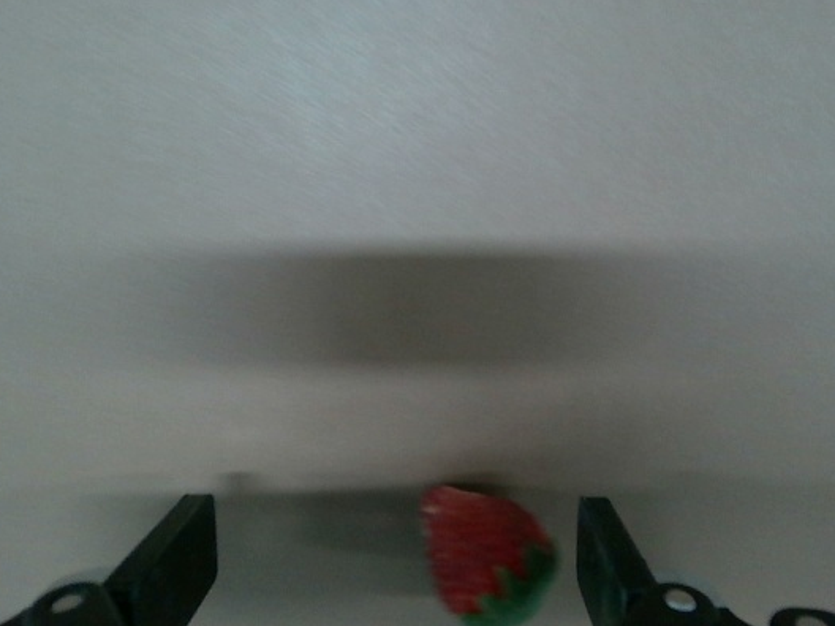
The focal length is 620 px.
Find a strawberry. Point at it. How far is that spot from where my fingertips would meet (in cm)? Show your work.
Where the fingertips would meet: pixel (398, 510), depth ~ 16.4 cm
Strawberry: pixel (489, 549), depth ~ 14.1 cm
Ahead = object depth - fingertip depth = 14.1 - 16.4 = -2.3 cm
Right of the fingertips ~ 2.2 cm
Down from the fingertips ~ 0.0 cm
Distance = sqrt(ahead**2 + right**2 + down**2) = sqrt((-2.3)**2 + 2.2**2 + 0.0**2) = 3.2 cm
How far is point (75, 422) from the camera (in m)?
0.16
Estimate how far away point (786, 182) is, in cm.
15.2
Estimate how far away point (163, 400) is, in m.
0.15
